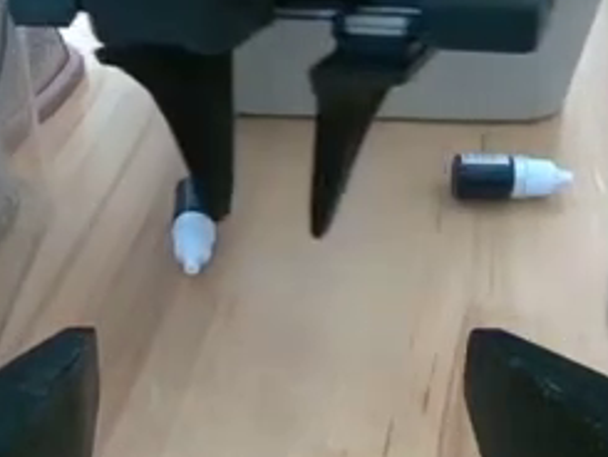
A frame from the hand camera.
Question: Taking depth into account, what's the distance between the point at column 227, row 254 and the point at column 155, row 266? Report lengths in cm. Digits only.
Answer: 3.0

Question: Taking depth into account, what's the distance between the point at column 470, row 90 and the point at column 112, row 142? Report lengths in cm. Digits only.
Answer: 17.1

Question: Taking depth into account, what's the distance between the point at column 512, row 185 and the point at column 157, row 227? Report lengths in cm. Digits only.
Answer: 15.0

Question: Quick one: the point at column 227, row 254 or the point at column 155, row 381, which is farther out from the camera?
Answer: point at column 227, row 254

Question: Is the point at column 155, row 266 more than 40 cm from where the picture was taken?
Answer: No

Question: Give the depth of the point at column 512, row 185 relative to the camera. Report lengths in cm. Digits only.
Answer: 34.2

Question: Quick one: depth of the point at column 157, row 227? Report lengths in cm. Digits only.
Answer: 34.5

